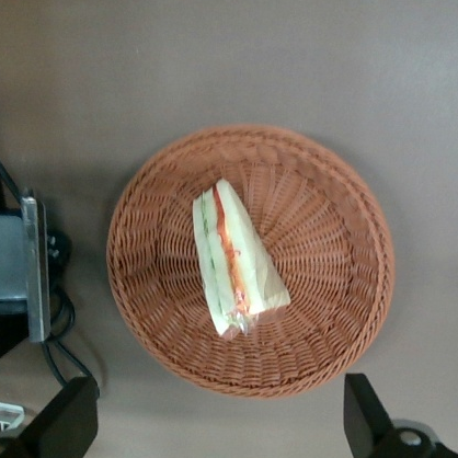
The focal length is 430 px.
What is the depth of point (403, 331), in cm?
49.0
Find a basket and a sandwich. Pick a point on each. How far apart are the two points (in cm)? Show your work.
Basket: at (318, 218), depth ≈ 44.9 cm
Sandwich: at (247, 293), depth ≈ 36.5 cm
Difference in the image plane ≈ 9.7 cm
Depth difference = 44.9 - 36.5 = 8.4 cm
Distance = √(difference in the image plane² + depth difference²) = √(9.7² + 8.4²) = 12.8 cm
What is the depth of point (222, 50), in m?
0.42
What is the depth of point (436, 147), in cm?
42.8
